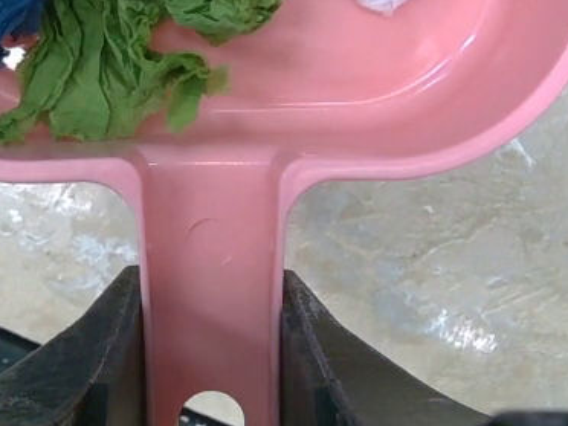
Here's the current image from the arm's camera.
Which sits in front relative to the camera, point (296,5) or point (489,228)? -> point (296,5)
Which lies at a shorter distance from the camera: point (193,98) or point (0,393)? -> point (0,393)
How far off is point (213,232) from whoever took this picture in millimetres? Number only. -> 120
Check whether the distance from the camera to point (530,327) is below 100 mm. -> No.
